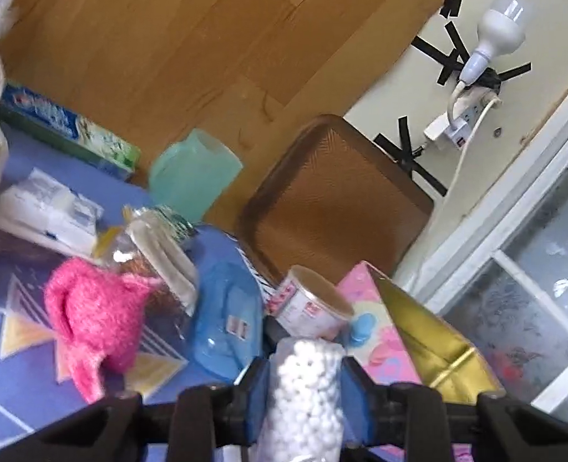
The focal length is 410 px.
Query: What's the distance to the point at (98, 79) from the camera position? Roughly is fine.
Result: 48 centimetres.
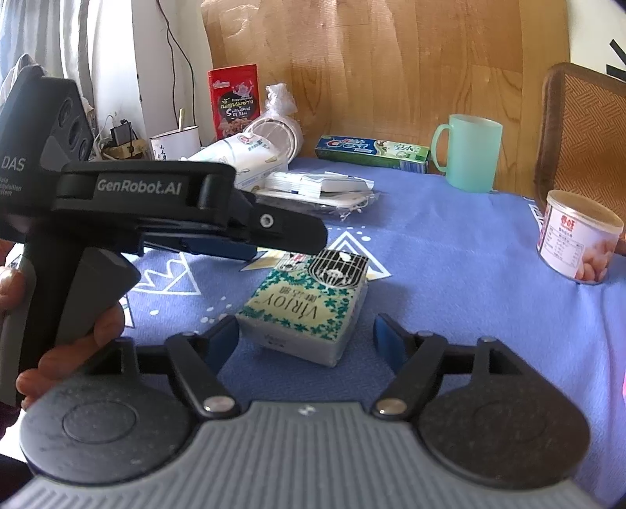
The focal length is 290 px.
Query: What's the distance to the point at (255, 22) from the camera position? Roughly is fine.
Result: 48 centimetres.
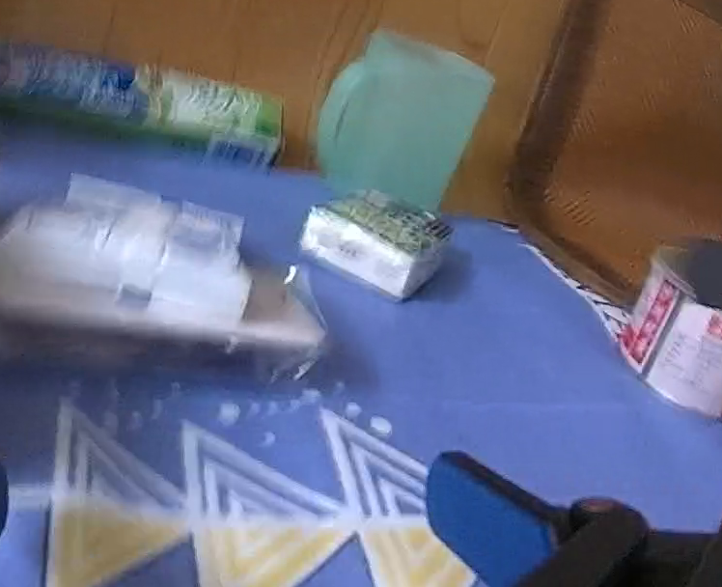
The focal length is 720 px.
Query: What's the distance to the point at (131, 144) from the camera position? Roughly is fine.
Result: 40 centimetres.
